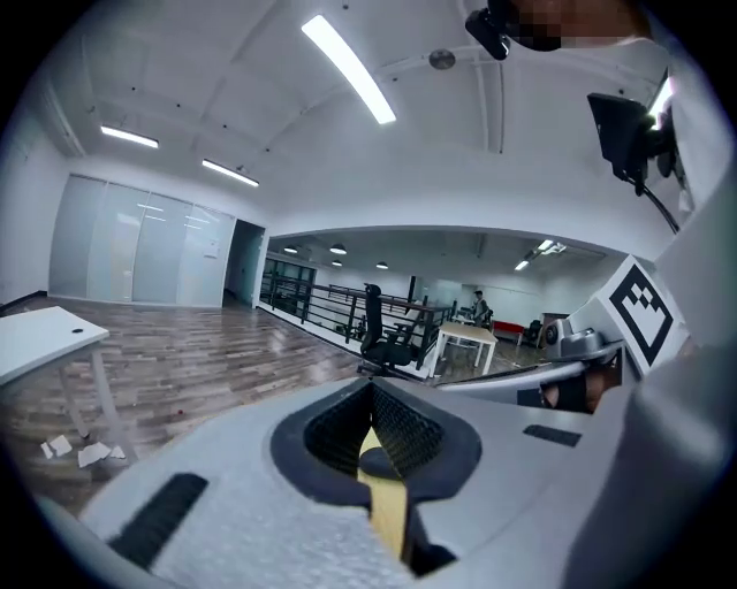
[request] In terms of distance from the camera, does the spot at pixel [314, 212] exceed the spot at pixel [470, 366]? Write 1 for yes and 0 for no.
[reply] 1
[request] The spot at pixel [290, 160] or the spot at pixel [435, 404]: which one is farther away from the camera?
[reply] the spot at pixel [290, 160]
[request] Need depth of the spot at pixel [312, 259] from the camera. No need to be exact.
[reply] 17 feet
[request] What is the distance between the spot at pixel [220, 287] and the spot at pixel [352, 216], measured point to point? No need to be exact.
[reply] 12 feet
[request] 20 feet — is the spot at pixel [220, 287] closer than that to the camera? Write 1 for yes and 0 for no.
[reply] 1
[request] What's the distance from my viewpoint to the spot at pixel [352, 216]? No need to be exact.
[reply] 10 feet
